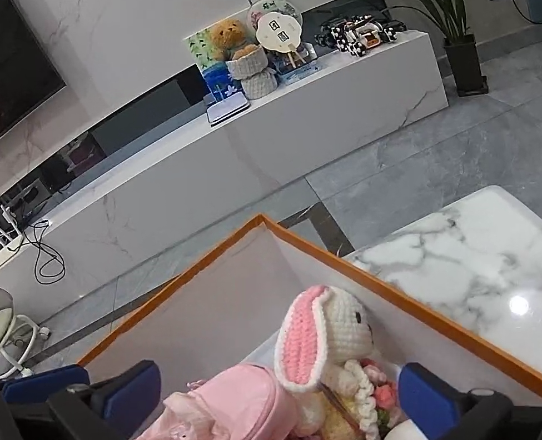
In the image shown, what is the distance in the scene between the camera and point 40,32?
1.27m

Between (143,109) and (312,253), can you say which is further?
(143,109)

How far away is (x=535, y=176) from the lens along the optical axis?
980 millimetres

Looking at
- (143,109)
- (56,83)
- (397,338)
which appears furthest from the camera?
(143,109)

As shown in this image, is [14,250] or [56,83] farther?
[14,250]

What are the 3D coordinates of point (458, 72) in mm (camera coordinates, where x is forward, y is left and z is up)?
(1447, -722, 595)

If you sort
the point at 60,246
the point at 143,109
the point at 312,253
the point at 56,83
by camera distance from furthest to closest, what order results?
the point at 143,109, the point at 60,246, the point at 56,83, the point at 312,253

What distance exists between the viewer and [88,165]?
158.5cm

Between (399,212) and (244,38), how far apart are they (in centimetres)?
81.0

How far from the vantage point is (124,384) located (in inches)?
4.15

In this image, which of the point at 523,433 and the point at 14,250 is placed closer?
the point at 523,433

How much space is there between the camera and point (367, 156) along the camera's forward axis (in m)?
1.41

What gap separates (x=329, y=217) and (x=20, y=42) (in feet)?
4.04

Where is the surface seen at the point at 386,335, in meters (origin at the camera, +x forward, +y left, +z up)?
(0.276, -0.081, -0.080)

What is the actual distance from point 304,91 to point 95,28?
80.0 centimetres

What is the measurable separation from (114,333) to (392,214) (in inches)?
36.88

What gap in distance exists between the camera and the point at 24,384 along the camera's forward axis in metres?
0.18

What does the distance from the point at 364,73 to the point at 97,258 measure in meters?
1.17

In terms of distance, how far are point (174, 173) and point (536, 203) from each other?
1113 mm

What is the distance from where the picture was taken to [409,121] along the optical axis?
4.798 feet

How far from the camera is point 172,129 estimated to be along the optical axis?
157.9 cm

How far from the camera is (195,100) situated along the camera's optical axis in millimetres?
1572

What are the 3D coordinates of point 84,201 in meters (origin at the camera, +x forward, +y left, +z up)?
(1.423, 0.679, 0.079)
